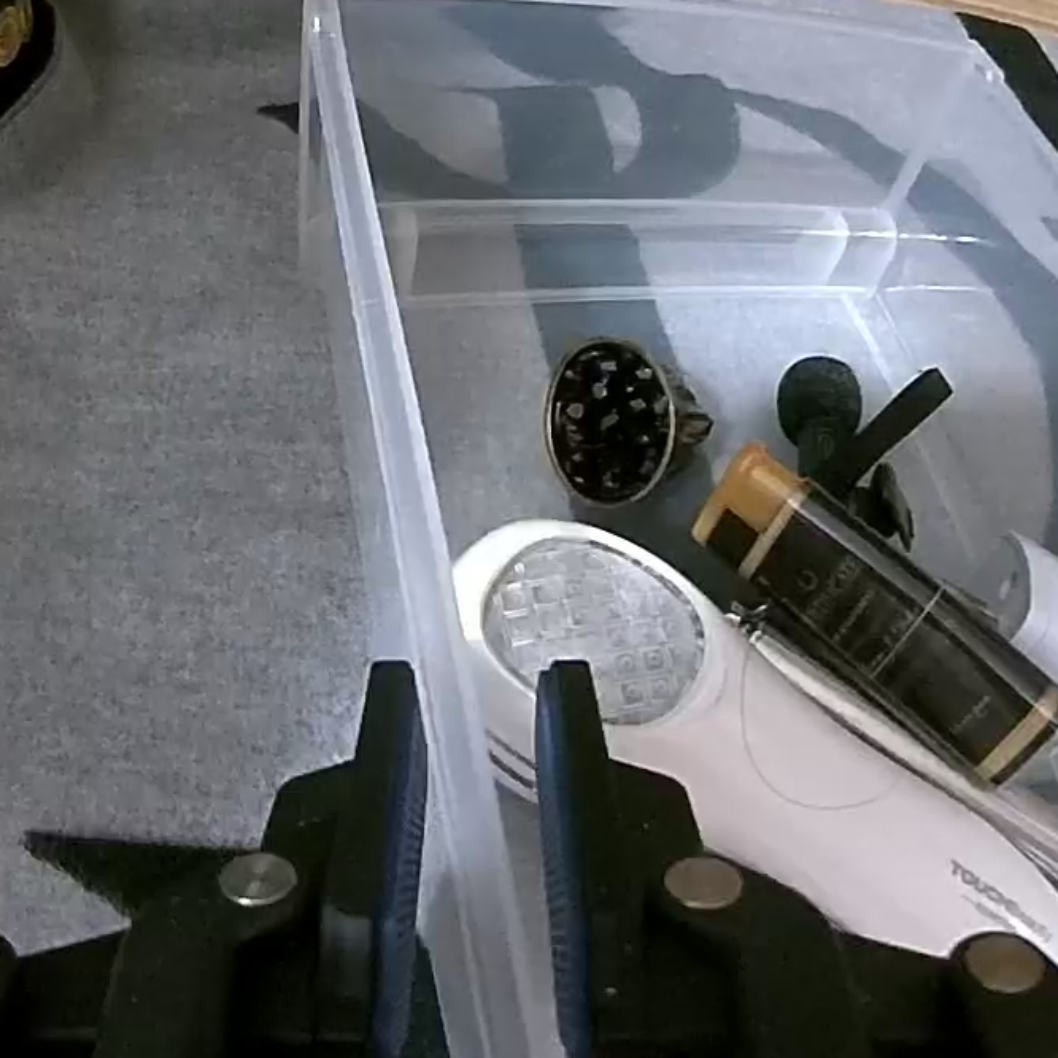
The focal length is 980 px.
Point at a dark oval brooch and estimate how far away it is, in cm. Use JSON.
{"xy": [617, 420], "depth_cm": 19.5}
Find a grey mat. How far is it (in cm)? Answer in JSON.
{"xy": [108, 440], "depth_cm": 19.7}
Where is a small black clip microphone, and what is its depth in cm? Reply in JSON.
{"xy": [831, 409], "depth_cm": 20.5}
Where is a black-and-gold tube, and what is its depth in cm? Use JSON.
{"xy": [887, 631], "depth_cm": 15.9}
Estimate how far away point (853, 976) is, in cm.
7.0
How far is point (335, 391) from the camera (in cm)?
21.2
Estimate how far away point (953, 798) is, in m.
0.15
